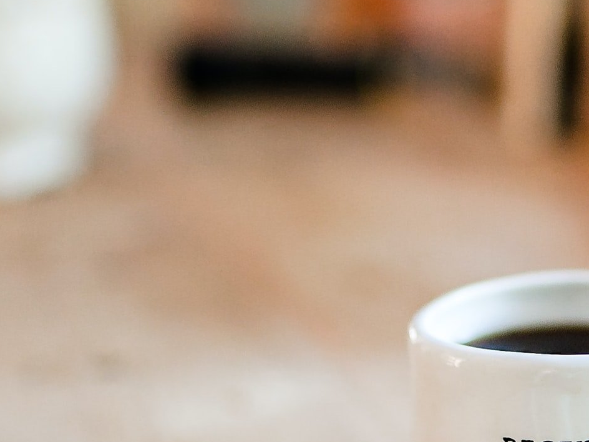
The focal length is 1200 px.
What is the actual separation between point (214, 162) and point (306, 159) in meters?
0.10

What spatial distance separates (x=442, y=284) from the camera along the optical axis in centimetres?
88

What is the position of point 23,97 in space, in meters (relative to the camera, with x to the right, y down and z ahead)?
(-0.25, -0.11, 1.20)

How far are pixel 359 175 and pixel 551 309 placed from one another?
84 centimetres

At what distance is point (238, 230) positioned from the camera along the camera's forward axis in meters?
1.07

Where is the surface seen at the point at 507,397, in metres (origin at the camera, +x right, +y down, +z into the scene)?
(0.07, 0.06, 0.37)

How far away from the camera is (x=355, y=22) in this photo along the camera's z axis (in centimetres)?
205

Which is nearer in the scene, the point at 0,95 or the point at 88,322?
the point at 88,322

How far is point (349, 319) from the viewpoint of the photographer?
81 cm

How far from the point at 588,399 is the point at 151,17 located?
2.43 metres

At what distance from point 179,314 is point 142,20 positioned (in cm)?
195

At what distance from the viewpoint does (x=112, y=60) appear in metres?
2.20

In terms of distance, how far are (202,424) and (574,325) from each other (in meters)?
0.27

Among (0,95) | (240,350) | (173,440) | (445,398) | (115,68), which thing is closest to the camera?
(445,398)

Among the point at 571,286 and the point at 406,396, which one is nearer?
the point at 571,286

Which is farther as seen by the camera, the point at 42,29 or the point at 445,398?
the point at 42,29

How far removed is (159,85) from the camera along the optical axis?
1.94 meters

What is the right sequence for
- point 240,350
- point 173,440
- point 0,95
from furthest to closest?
point 0,95 > point 240,350 > point 173,440

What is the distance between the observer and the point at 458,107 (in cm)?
168

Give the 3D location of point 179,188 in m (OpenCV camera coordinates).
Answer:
(-0.11, -0.03, 1.25)

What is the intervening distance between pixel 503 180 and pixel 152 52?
126 cm

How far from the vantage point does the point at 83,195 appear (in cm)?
123

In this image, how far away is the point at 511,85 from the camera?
149 centimetres
